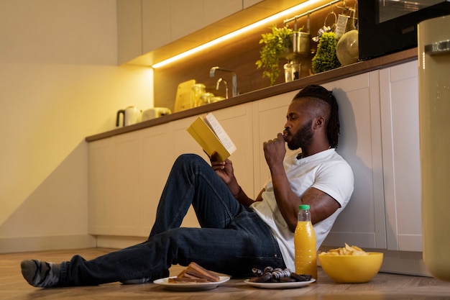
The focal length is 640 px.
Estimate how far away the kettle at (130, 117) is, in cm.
553.1
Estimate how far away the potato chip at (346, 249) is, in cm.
236.9
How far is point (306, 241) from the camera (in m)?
2.381
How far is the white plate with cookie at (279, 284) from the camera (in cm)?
223.6
